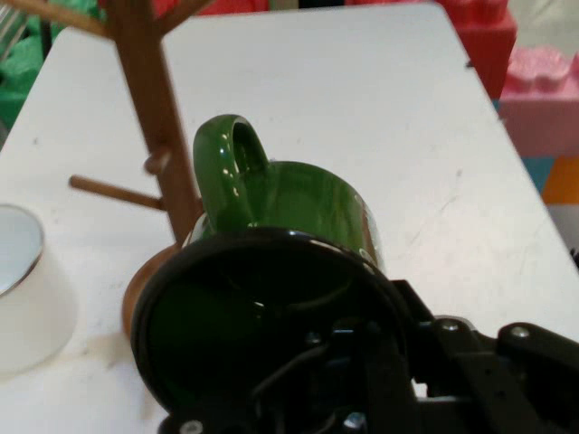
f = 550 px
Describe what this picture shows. A robot gripper is at a shiny green mug above a white table, with a wooden peg stand, a white cup at the left and colourful toy-like blocks behind.
Judging by depth only, is the mug tree @ (154, 118) nearer to the viewer than the white mug @ (28, 298)? Return a boolean. True
The spot at (473, 51) — depth? 1.024 metres
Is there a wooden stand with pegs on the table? Yes, a brown wooden stand with pegs is on the table.
What is the distance between the camera and the spot at (469, 38)? 1.002 metres
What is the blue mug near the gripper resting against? The mug near the gripper is green, not blue.
Please report the distance between the lens and the spot at (134, 155). 0.660 metres
